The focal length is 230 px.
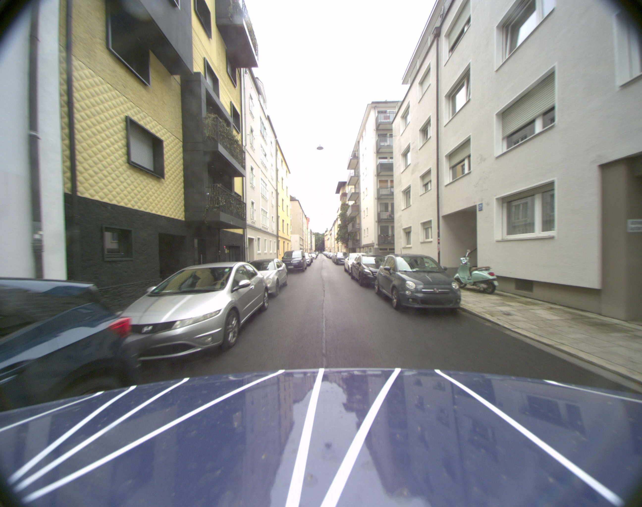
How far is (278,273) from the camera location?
9.46 metres

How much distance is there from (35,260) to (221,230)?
7.71 m

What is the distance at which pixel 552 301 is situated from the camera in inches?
228

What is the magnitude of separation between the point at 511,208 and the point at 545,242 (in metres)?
1.92

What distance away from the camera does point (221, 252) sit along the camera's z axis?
41.9ft

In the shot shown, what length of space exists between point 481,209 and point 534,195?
1.88m

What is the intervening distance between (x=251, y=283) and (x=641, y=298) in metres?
7.99

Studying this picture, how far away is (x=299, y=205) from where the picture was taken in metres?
56.4

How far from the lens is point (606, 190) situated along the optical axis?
4615 mm

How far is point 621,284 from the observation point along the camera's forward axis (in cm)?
443

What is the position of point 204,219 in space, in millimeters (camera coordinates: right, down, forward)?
(-4820, -1479, 9236)

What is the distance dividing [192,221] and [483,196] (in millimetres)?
11237

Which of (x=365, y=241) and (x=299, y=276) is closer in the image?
(x=299, y=276)

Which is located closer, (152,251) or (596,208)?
(596,208)

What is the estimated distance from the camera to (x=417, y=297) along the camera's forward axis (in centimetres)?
539

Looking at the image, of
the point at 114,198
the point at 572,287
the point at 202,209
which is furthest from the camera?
the point at 202,209

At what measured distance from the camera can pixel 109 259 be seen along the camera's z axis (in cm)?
623

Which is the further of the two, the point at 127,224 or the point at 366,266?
the point at 366,266

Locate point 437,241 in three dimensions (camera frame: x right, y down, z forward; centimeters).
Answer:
(599, -75, 1177)

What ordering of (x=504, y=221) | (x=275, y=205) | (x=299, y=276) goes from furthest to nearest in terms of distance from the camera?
(x=275, y=205)
(x=299, y=276)
(x=504, y=221)

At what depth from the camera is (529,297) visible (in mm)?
6492

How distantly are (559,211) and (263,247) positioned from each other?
2000cm

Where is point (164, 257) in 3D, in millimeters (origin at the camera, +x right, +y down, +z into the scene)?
(-6560, 67, 9368)
